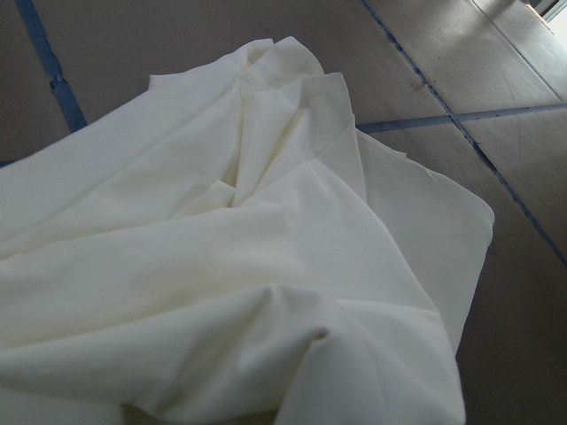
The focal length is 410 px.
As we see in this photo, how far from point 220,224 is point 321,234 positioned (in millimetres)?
71

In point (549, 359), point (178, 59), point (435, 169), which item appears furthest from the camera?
point (435, 169)

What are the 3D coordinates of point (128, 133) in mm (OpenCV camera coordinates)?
(-86, -45, 229)

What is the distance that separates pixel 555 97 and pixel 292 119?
0.63 meters

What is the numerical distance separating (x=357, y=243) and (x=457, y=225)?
0.12m

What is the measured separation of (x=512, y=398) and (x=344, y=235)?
0.16 meters

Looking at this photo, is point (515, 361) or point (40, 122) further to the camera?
point (515, 361)

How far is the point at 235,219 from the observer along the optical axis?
0.737 ft

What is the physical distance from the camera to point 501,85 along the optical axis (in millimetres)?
610

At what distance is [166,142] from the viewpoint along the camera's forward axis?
0.23 meters

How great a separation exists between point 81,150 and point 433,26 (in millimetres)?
572

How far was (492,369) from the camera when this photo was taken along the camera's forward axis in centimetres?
27.9

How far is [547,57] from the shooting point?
85.1 centimetres

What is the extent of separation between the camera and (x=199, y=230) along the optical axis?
209 millimetres

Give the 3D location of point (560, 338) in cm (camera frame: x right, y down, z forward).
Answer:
(22.7, 10.2, 33.7)

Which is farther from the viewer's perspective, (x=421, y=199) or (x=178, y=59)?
(x=421, y=199)

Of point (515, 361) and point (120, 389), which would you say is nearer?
point (120, 389)

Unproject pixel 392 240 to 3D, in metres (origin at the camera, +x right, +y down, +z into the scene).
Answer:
(0.074, 0.018, 0.283)

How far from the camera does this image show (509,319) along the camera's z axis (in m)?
0.32

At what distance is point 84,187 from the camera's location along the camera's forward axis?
0.655ft

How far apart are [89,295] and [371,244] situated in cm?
17.3

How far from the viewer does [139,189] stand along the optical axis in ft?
0.70

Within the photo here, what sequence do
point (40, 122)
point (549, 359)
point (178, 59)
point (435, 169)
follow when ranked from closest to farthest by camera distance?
1. point (40, 122)
2. point (178, 59)
3. point (549, 359)
4. point (435, 169)
